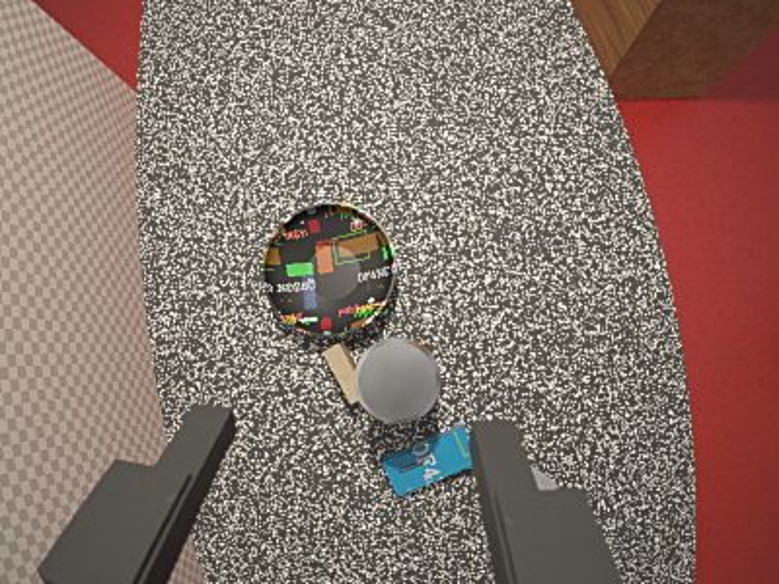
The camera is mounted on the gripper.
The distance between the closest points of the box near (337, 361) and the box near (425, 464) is 6.6 centimetres.
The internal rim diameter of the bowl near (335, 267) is 12.8 centimetres.
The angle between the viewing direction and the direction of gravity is 7°.
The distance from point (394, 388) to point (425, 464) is 13.1 centimetres.
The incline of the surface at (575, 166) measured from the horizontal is 0°.
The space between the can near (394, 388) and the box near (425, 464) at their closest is 4.1 centimetres.
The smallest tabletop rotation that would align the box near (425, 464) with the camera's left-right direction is 24°.
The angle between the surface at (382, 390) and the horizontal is 0°.
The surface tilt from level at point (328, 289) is 2°.
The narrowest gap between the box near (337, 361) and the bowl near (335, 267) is 0.7 centimetres.
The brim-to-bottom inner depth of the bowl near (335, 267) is 3.3 centimetres.
